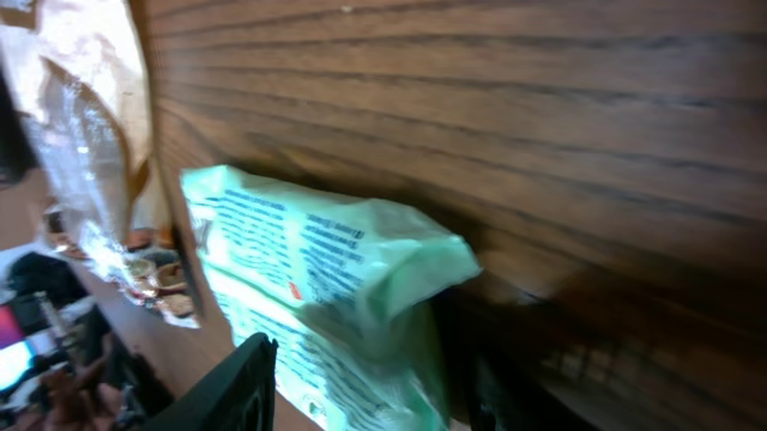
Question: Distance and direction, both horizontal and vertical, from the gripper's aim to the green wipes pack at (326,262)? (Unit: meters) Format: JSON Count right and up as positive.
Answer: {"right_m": -0.012, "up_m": 0.022}

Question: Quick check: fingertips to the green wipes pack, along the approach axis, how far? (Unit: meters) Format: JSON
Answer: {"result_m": 0.007}

